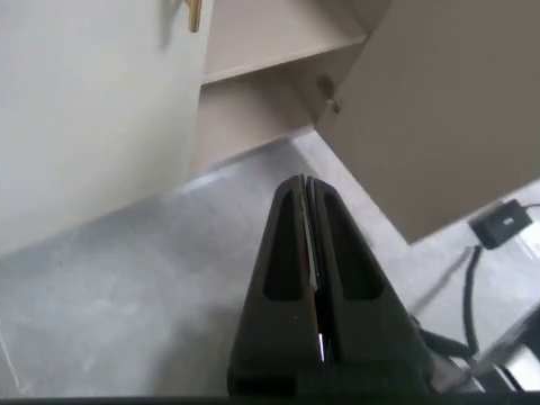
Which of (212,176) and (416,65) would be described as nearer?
(416,65)

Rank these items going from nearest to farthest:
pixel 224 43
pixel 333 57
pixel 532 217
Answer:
pixel 224 43
pixel 333 57
pixel 532 217

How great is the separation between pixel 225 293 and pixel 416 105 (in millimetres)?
572

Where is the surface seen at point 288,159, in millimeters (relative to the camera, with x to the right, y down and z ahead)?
(52, -120, 1022)

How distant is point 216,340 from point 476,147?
25.79 inches

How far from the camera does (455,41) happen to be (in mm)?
590

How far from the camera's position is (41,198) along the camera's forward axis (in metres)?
0.569

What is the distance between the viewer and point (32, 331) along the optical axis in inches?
27.95

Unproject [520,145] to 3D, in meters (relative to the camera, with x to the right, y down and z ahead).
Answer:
(0.412, -0.093, 0.588)

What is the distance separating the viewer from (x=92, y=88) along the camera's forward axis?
428mm

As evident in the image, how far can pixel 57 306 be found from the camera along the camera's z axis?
2.417ft

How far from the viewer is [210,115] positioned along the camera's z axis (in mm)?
853

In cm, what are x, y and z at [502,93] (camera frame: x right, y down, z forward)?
(37.1, -17.3, 57.3)

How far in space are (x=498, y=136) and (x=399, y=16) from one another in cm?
27.2

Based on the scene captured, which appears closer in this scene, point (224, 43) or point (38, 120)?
point (38, 120)

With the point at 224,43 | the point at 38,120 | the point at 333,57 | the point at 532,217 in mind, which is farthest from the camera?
the point at 532,217

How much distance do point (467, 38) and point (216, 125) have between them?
20.59 inches

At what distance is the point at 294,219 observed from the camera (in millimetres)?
103

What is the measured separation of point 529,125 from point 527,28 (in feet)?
0.473

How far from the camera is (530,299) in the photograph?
1047mm

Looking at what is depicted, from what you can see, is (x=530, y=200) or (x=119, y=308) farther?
(x=530, y=200)

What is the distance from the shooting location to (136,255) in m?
0.814

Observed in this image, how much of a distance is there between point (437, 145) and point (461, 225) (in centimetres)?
47.2
